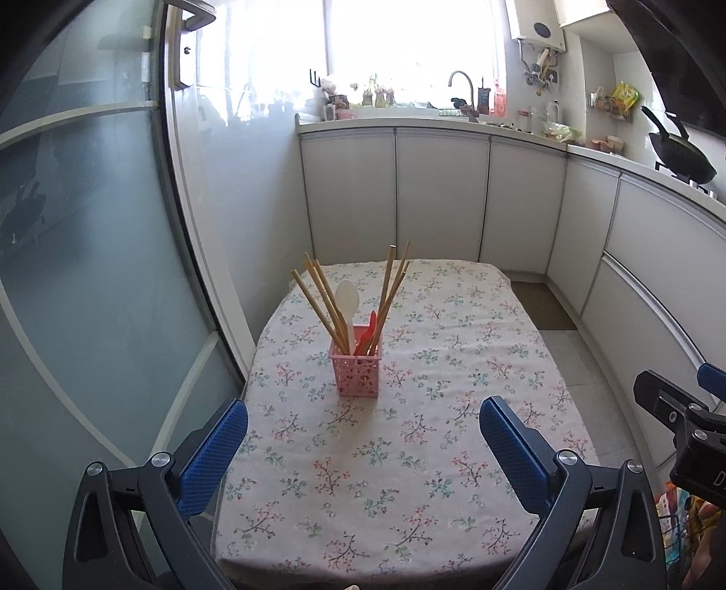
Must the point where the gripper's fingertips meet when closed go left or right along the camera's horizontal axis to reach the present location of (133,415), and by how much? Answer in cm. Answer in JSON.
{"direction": "left", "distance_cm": 26.1}

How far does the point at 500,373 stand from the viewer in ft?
1.587

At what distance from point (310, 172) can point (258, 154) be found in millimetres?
425

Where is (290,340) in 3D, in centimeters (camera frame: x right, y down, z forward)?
(-15.8, 4.6, 58.0)

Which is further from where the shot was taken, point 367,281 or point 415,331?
point 367,281

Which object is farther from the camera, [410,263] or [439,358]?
[410,263]

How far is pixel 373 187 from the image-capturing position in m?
1.116

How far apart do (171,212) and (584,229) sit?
4.424ft

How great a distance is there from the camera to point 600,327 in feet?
2.647

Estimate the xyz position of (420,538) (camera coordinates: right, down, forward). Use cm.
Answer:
(7.2, 28.0, 27.2)

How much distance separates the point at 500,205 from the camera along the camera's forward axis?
42.82 inches

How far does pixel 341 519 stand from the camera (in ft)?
0.980

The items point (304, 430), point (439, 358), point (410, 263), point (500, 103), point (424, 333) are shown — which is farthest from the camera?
point (500, 103)

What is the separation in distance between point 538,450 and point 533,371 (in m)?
0.500

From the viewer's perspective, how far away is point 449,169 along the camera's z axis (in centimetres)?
102.8

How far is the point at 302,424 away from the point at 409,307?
37.7 centimetres

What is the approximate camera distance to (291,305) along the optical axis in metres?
0.668

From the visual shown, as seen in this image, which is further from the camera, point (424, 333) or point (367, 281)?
point (367, 281)

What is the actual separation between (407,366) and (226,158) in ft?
2.119

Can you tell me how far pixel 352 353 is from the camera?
1.521ft

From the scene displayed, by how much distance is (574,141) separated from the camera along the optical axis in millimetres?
915

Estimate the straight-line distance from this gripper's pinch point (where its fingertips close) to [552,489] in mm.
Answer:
94

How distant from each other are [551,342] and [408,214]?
837 millimetres

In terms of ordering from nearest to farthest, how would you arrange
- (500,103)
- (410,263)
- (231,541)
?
1. (231,541)
2. (410,263)
3. (500,103)

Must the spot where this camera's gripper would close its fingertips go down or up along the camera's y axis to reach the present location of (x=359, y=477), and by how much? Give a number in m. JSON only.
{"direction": "down", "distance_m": 0.189}

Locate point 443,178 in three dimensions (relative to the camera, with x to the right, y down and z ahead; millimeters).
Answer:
(339, -600, 1055)

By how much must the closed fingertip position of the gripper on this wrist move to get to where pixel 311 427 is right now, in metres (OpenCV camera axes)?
(-0.084, 0.138, 0.286)
